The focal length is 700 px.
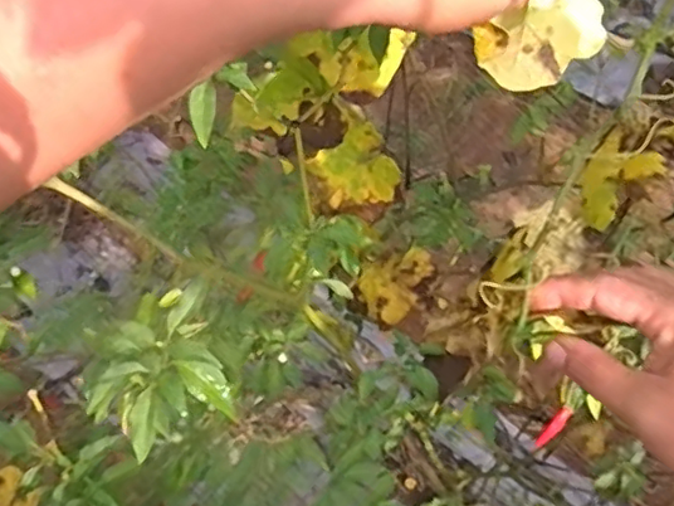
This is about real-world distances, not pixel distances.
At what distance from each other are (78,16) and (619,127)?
363mm

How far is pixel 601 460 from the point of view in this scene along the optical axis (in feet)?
2.02

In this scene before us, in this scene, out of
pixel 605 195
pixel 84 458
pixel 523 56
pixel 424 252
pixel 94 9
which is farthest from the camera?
pixel 424 252

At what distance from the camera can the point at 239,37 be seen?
0.23 meters

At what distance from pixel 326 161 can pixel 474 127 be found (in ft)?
0.68

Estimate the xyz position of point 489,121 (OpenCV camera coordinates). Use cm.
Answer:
(13.7, -11.8, 62.9)

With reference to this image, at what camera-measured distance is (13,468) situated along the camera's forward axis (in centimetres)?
44.4

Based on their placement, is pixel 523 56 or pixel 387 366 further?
pixel 387 366

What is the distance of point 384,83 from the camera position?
0.40 metres

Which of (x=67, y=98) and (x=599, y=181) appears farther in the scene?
(x=599, y=181)

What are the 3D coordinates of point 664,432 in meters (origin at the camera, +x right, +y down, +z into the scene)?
(0.137, 0.075, 0.293)

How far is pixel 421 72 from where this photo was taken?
2.053 feet

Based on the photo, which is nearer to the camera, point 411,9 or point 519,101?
point 411,9

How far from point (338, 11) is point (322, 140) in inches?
8.91

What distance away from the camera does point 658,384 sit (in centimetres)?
30.1

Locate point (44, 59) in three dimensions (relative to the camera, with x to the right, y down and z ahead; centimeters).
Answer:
(-9.0, -5.9, 21.8)

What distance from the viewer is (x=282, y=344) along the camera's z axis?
448 millimetres

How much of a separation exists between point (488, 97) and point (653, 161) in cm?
21.4

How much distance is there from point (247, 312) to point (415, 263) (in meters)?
0.14

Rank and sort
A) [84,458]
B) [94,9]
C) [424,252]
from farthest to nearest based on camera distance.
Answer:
[424,252] > [84,458] > [94,9]

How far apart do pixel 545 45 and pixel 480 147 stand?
0.38 metres

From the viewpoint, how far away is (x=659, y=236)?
1.736ft

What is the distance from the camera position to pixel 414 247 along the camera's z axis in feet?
1.75
